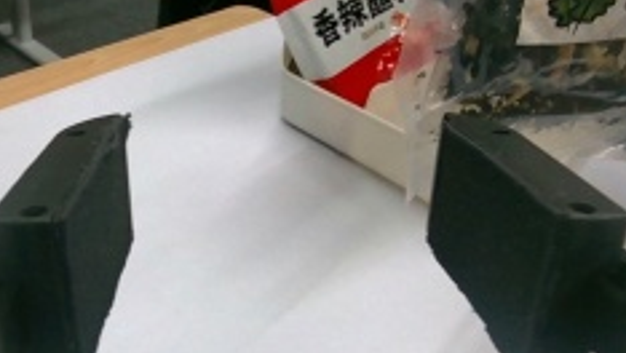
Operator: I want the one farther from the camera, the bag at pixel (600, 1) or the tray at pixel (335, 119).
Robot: the tray
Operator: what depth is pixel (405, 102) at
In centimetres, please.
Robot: 29.1 centimetres
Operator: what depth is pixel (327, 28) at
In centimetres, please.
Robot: 44.0 centimetres
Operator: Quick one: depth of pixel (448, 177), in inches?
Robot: 4.4 inches
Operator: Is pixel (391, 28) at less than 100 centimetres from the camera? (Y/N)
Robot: Y
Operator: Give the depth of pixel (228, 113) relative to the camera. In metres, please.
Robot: 0.494 metres
